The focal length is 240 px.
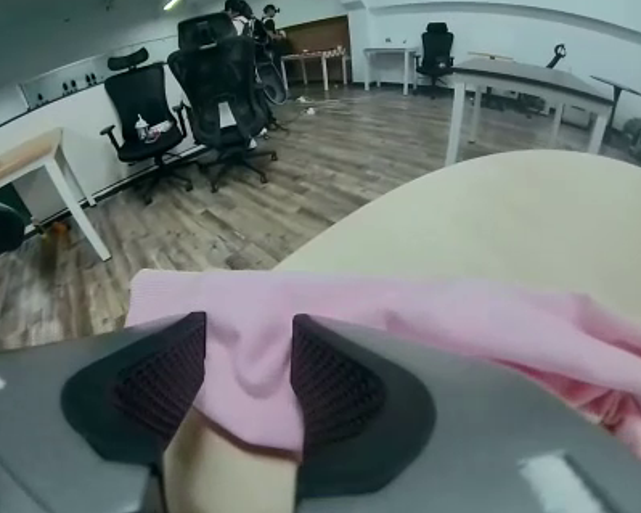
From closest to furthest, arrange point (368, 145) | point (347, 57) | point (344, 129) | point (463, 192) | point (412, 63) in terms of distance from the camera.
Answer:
point (463, 192) < point (368, 145) < point (344, 129) < point (412, 63) < point (347, 57)

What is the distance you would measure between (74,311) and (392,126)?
118.91 inches

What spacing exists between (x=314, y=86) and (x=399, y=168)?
12.813ft

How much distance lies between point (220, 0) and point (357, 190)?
6566mm

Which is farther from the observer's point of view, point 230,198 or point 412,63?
point 412,63

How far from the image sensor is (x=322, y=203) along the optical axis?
1464mm

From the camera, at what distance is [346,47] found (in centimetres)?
366.5

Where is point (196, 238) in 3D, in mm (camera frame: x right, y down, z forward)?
(-684, -79, 1244)

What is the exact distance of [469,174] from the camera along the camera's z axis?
24.8 cm

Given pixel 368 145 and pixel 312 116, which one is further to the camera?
pixel 312 116

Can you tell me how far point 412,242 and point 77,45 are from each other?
7.26m

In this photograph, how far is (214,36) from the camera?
2.770ft

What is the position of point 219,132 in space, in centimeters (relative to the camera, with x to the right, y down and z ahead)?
(-60.0, -75.0, 126.0)

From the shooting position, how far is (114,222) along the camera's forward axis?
4.351ft

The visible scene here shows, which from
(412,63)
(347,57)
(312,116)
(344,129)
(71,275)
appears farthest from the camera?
(347,57)

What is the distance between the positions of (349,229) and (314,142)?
222.2cm

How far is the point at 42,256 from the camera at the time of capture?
1041mm

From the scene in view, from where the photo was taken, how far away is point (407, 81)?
325.0cm

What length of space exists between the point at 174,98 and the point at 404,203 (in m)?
2.29

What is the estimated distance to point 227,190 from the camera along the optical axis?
62.35 inches

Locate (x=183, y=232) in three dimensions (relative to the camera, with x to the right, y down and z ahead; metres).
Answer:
(-0.794, -0.117, 1.278)

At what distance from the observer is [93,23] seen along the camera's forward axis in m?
2.24

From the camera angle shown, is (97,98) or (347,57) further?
(347,57)
